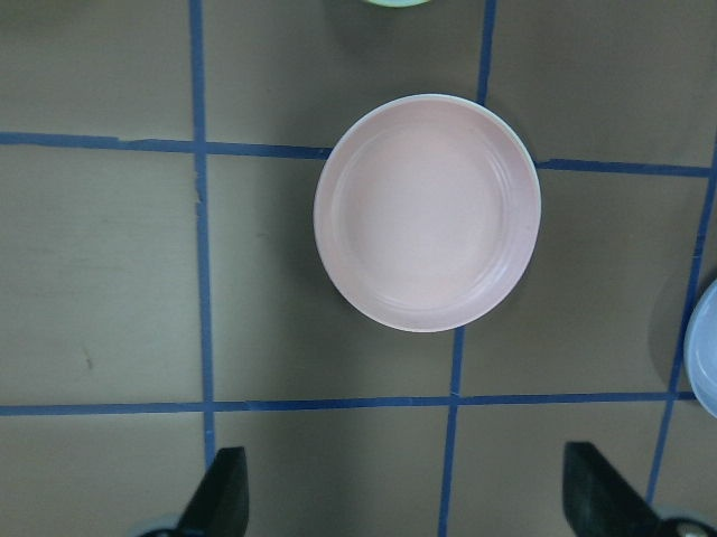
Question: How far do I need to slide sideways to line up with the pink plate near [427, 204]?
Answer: Approximately 45 millimetres right.

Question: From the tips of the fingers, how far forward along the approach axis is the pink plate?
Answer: 327 millimetres forward.

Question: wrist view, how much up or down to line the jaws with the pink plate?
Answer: You need 82 millimetres up.

